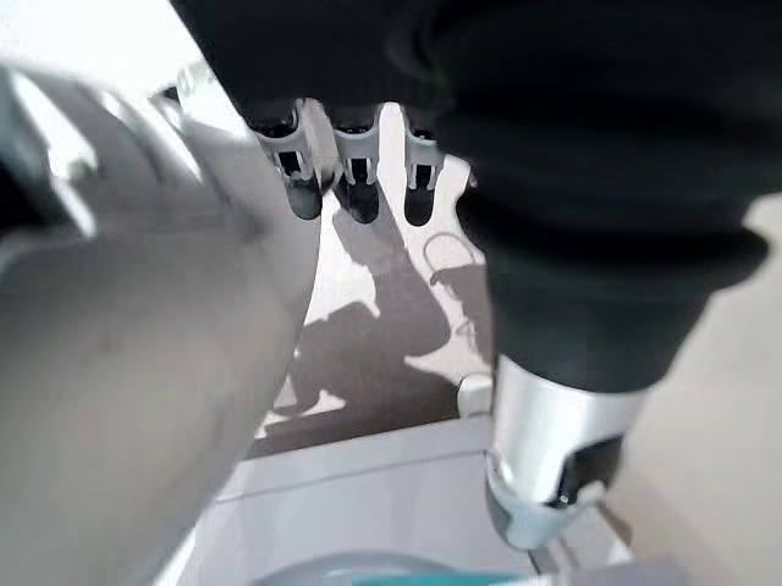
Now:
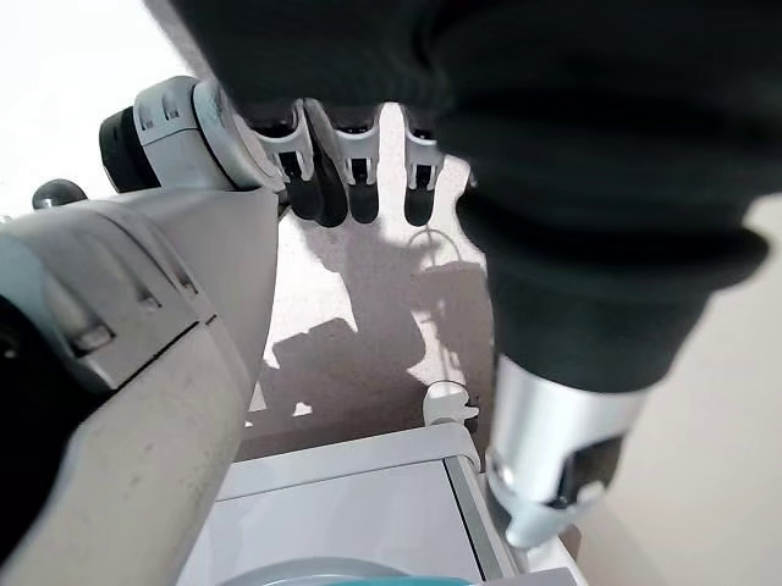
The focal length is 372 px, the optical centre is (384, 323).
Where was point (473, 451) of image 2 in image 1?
hidden
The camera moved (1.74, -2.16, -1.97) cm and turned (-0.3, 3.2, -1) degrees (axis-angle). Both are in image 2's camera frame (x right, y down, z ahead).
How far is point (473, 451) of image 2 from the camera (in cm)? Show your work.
Same point in image 1: hidden, so can't triangulate
Depth by eye: about 64.0 cm
